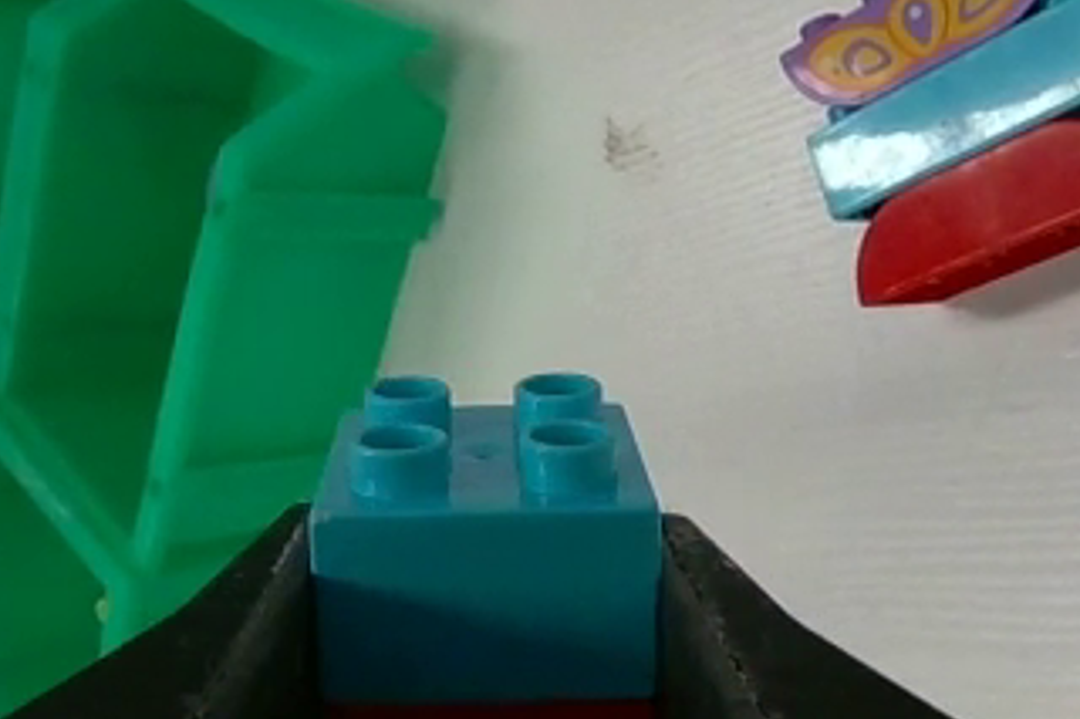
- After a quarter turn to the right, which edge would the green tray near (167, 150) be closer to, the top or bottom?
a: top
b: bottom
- a
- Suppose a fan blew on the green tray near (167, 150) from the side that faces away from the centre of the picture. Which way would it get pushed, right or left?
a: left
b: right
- b
